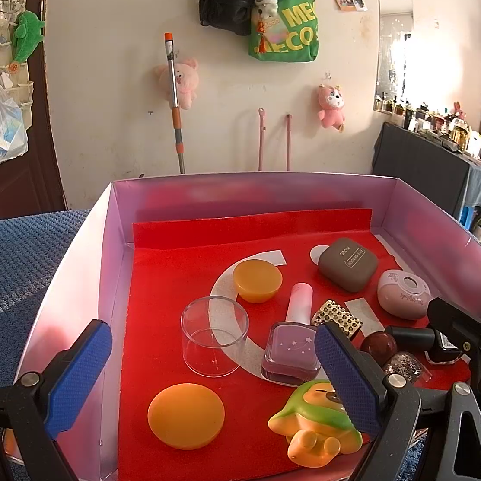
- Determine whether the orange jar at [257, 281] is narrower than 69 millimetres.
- Yes
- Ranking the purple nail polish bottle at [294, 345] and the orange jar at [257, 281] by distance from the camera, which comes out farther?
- The orange jar
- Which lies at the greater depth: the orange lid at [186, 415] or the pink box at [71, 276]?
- The pink box
